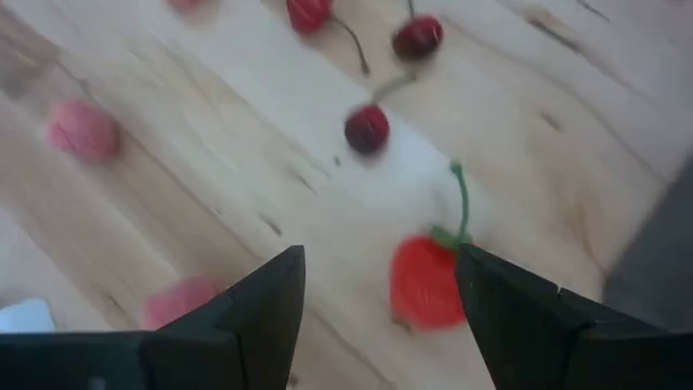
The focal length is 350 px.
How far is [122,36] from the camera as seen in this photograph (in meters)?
0.193

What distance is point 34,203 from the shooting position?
0.188 m

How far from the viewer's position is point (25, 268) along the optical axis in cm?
18.4

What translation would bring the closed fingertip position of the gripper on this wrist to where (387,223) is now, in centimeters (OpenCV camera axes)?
(0.8, -0.6, 6.0)

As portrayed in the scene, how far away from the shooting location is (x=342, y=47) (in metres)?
0.180

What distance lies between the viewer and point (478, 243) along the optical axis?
6.48 inches

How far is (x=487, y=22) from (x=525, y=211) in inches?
3.78

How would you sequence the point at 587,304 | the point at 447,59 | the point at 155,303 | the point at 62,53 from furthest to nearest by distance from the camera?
the point at 62,53 > the point at 447,59 > the point at 155,303 > the point at 587,304

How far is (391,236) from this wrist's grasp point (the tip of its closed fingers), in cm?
6.0

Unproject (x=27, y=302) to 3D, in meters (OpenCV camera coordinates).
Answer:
(-0.164, 0.054, 0.178)

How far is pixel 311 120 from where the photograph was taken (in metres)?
0.178

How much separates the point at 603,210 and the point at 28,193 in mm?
293

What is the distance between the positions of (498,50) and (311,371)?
0.592 ft

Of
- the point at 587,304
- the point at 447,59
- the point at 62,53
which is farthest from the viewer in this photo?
the point at 62,53

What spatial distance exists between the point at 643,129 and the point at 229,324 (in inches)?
7.74

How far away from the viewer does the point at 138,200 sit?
18.2 centimetres

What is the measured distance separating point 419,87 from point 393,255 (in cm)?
8.4

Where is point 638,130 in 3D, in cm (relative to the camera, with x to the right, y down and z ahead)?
(13.6, -3.2, 16.3)

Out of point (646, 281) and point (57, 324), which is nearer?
point (646, 281)

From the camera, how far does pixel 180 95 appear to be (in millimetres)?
186

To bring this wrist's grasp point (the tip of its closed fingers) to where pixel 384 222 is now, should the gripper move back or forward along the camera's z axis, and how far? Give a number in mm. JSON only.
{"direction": "forward", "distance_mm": 60}

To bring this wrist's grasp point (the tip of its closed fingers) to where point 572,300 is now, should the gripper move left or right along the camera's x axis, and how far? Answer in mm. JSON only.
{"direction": "right", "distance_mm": 33}

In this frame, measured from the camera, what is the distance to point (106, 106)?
19.0 cm

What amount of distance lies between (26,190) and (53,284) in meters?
0.054

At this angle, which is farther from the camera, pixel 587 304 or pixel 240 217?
pixel 240 217

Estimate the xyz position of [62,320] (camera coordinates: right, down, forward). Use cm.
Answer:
(-14.8, 6.3, 17.9)

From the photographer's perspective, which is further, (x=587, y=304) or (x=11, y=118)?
(x=11, y=118)
